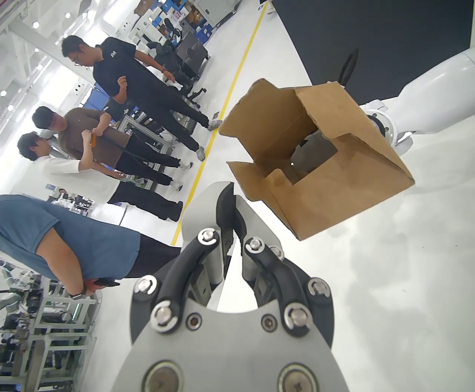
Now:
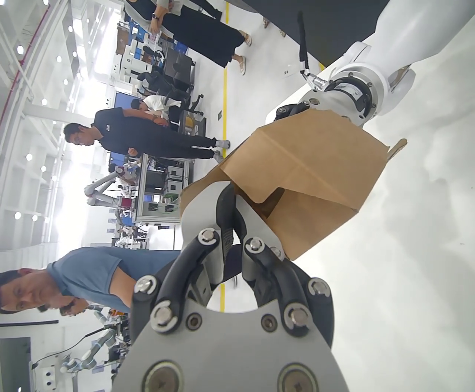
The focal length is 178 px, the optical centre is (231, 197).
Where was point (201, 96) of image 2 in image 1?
[203, 90]
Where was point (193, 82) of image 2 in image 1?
[200, 74]
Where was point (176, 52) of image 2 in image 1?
[195, 38]
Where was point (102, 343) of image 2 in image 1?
[2, 306]
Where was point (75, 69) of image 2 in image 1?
[84, 7]
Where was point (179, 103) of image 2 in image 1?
[179, 86]
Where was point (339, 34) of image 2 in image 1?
[348, 90]
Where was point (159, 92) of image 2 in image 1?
[164, 67]
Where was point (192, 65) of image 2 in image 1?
[205, 58]
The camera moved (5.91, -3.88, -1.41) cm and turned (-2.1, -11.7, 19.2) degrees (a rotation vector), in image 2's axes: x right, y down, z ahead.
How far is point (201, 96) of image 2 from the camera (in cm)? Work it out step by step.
Same point in image 1: (203, 90)
Lens distortion: small
Corrected for the turn = (203, 90) rotated by (2.1, 11.7, -19.2) degrees = (204, 94)
Shift in x = 204 - 201 = 3 px, too small to triangulate
Estimated depth ≈ 333.4 cm
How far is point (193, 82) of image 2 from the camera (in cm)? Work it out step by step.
Same point in image 1: (200, 74)
Lens distortion: small
Corrected for the turn = (200, 74) rotated by (2.1, 11.7, -19.2) degrees = (197, 80)
Shift in x = 197 - 193 = 4 px, too small to triangulate
Estimated depth ≈ 404.8 cm
